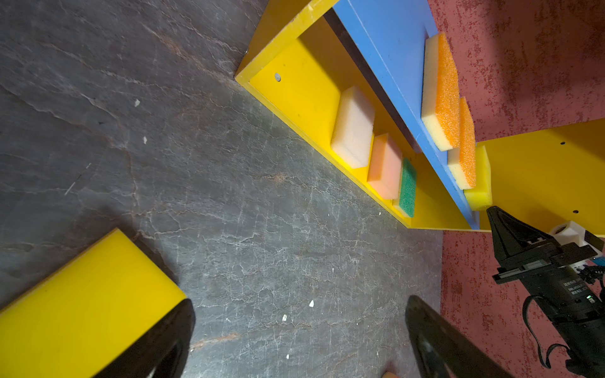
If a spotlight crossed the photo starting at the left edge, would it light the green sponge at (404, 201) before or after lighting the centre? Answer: after
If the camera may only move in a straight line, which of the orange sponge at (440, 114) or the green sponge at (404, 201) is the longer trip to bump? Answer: the green sponge
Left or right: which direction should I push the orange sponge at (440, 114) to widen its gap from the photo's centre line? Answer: right
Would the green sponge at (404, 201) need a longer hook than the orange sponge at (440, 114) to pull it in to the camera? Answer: yes
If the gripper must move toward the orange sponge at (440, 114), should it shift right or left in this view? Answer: right
